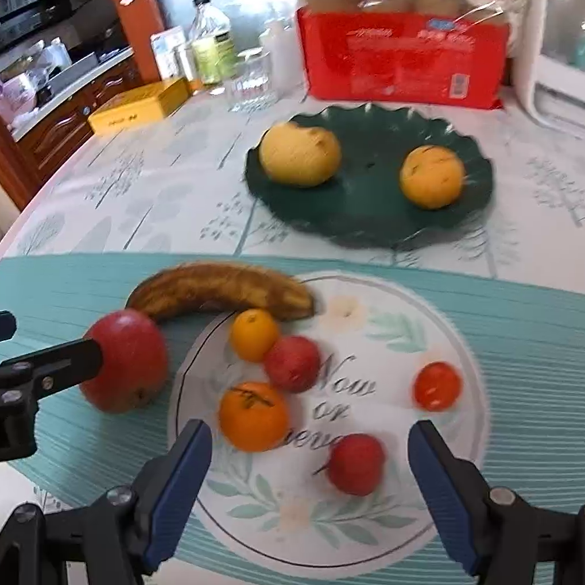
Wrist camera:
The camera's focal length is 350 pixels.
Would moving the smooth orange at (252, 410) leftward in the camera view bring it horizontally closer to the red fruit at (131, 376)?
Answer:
yes
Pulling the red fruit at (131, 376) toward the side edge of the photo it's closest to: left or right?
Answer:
left
